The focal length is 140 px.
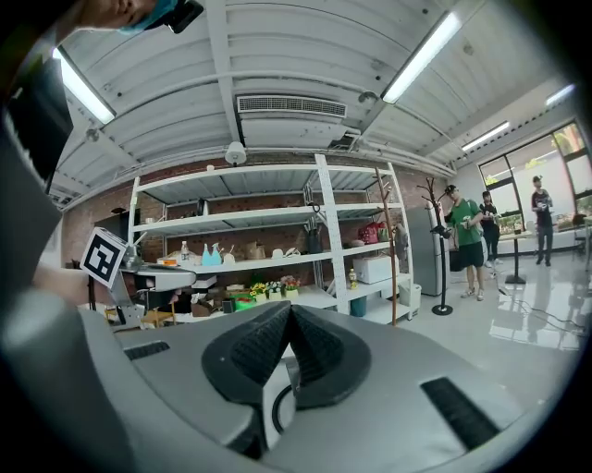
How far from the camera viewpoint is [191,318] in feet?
3.041

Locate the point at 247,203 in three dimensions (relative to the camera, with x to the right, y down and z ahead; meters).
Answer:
(-0.594, -0.424, 1.743)

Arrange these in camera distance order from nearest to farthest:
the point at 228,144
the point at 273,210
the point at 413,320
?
the point at 273,210
the point at 413,320
the point at 228,144

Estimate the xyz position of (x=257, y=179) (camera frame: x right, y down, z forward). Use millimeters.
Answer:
(-373, -595, 1384)

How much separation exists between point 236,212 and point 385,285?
159.5 cm

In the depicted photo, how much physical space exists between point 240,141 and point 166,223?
4.922ft

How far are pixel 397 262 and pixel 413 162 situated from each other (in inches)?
91.50

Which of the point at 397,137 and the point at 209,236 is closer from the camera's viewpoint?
the point at 209,236

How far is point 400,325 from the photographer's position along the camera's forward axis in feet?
4.126

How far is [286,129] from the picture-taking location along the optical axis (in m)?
1.475

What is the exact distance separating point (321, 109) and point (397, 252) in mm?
1691

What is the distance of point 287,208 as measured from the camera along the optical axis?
1154 millimetres

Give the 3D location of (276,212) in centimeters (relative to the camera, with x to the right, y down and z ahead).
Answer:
(-14.1, -20.0, 113.5)

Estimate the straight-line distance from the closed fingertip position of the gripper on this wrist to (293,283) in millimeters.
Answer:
1282

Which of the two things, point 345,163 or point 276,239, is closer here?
point 276,239

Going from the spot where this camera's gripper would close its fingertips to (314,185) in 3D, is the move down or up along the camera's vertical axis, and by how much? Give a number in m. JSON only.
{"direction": "up", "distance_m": 0.703}

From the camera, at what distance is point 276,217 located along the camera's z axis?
1.299 m

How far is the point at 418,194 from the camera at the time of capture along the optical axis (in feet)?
7.807

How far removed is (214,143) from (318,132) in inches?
62.91

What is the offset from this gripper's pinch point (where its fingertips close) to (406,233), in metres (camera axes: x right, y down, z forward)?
(0.898, -0.077, 0.817)

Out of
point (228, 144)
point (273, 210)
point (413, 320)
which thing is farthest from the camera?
point (228, 144)

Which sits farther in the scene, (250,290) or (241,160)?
(250,290)

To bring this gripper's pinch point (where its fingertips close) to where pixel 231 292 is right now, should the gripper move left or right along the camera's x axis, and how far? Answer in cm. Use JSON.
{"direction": "left", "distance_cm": 64.5}

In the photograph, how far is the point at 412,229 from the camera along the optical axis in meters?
1.949

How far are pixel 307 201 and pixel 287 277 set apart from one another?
0.992 m

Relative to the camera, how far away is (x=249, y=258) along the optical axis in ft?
4.902

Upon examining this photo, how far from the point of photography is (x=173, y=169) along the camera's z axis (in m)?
1.615
